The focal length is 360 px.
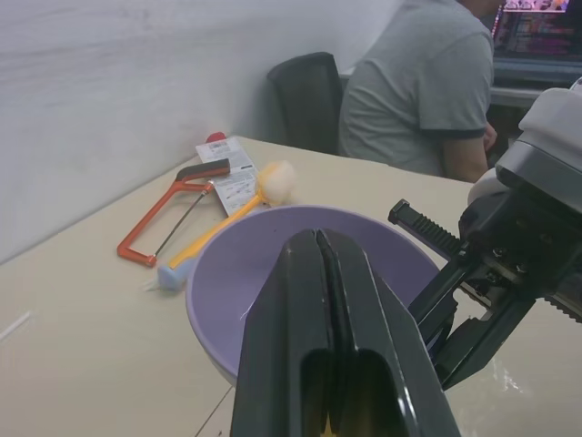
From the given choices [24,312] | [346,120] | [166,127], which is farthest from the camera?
[346,120]

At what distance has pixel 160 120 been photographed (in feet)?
2.02

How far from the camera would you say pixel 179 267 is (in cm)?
44.9

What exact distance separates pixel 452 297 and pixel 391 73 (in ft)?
2.54

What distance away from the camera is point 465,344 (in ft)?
0.47

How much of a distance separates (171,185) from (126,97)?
160 millimetres

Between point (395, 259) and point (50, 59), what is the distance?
1.648 feet

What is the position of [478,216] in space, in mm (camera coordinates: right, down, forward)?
(84, -2, 159)

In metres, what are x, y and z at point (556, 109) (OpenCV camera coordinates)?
(0.085, -0.035, 0.113)

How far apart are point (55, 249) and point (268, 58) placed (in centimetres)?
58.8

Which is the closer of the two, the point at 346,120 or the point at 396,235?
the point at 396,235

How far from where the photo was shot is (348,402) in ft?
0.20

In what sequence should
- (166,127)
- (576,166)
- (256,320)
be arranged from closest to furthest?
1. (256,320)
2. (576,166)
3. (166,127)

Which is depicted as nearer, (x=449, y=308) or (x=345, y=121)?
(x=449, y=308)

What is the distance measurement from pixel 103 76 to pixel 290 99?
471 millimetres

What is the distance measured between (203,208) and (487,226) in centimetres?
51.6

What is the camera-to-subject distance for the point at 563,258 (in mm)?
138

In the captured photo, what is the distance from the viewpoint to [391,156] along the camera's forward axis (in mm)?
884

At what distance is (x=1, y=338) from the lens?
39.1cm

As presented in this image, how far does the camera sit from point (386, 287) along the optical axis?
2.73 inches

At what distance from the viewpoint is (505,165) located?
126 millimetres

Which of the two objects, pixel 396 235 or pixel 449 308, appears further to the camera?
pixel 396 235

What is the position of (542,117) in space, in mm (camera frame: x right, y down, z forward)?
(82, -33, 116)
